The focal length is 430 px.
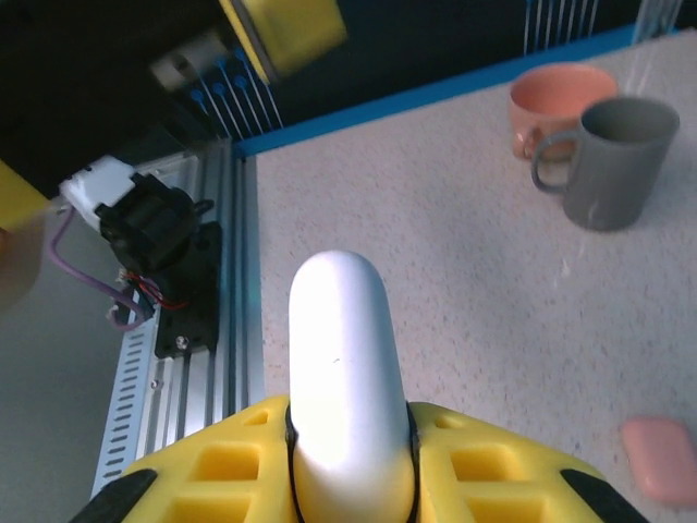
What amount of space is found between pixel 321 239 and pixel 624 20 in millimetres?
643

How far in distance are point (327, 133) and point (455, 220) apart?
29.1 cm

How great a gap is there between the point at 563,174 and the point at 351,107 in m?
0.373

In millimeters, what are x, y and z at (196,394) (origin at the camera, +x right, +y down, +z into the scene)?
(-158, 132, 436)

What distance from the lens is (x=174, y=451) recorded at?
0.068m

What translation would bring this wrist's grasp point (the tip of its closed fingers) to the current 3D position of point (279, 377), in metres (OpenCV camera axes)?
(-0.072, 0.077, 0.334)

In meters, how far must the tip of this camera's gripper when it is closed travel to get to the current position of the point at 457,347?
0.332

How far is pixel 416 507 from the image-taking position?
69mm

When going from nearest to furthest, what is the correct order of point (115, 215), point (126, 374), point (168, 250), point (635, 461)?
point (635, 461)
point (115, 215)
point (168, 250)
point (126, 374)

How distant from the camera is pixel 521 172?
1.757 ft

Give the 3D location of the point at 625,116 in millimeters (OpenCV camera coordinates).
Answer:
(269, -147, 413)

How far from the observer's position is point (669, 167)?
1.601 ft

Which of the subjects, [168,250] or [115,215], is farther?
[168,250]

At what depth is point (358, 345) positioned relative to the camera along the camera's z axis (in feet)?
0.255

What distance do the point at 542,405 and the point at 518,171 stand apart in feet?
0.988

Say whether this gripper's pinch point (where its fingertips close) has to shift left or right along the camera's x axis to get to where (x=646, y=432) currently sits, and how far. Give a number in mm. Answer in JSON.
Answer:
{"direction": "right", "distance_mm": 217}

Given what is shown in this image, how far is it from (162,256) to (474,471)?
42.6 centimetres

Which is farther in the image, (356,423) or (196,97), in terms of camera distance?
(196,97)

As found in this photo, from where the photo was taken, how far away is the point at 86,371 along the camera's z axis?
488mm

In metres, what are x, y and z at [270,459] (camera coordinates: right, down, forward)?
(-0.012, 0.030, 0.066)

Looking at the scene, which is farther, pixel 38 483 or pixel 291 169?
pixel 291 169

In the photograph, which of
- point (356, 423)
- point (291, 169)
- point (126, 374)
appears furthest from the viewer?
point (291, 169)

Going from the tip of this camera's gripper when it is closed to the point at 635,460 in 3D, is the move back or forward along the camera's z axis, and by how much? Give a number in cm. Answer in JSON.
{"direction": "forward", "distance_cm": 21.2}

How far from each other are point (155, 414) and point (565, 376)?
394 millimetres

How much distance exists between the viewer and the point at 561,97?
0.538 m

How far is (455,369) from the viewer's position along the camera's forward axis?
0.393 metres

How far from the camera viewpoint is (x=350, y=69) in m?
0.690
